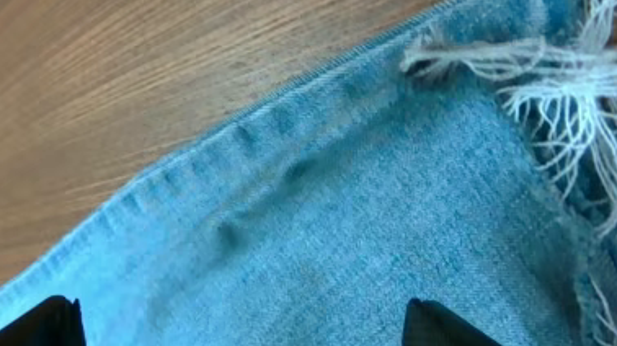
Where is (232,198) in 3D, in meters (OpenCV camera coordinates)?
(-0.026, 0.008, 0.179)

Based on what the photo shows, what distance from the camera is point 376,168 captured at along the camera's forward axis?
14.3 centimetres

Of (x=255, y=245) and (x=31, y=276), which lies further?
(x=31, y=276)

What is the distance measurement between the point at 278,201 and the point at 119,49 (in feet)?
0.33

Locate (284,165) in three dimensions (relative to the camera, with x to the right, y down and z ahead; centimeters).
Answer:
(-0.8, -0.2, 16.3)

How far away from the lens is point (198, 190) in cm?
19.0

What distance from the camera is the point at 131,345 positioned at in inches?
9.13

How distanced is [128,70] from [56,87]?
6.5 cm

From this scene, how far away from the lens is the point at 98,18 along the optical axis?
217 millimetres

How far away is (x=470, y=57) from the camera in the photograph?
12.3 centimetres

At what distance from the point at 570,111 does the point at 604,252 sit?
0.03m

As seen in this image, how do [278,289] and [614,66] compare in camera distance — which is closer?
[614,66]

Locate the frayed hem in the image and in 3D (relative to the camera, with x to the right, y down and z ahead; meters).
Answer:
[590, 66], at (0.055, -0.021, 0.110)

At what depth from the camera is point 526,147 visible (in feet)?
0.39

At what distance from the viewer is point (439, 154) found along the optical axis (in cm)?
13.2

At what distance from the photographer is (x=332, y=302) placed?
0.16 m

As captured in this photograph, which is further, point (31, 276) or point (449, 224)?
point (31, 276)

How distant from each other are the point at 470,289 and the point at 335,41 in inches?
2.83
